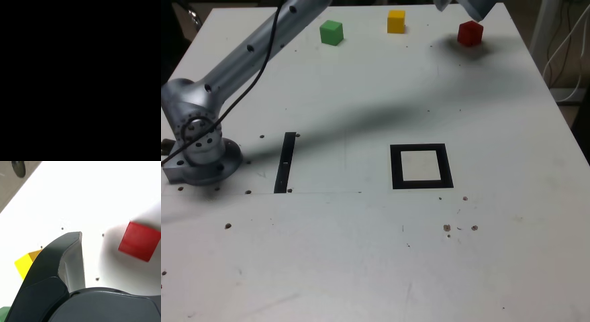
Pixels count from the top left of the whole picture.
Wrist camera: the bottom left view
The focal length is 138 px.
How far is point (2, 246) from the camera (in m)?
0.303
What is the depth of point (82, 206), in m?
0.228
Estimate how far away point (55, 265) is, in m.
0.082
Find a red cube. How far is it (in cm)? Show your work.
Position in the image: (139, 241)
Endpoints: (123, 234), (155, 247)
Size in pixels = √((155 - 123)² + (247 - 234)²) = 35 px
Actual size ≈ 4.2 cm
Distance from the camera = focal length × actual size / size in pixels = 138 × 4.2 / 35 = 16.6 cm
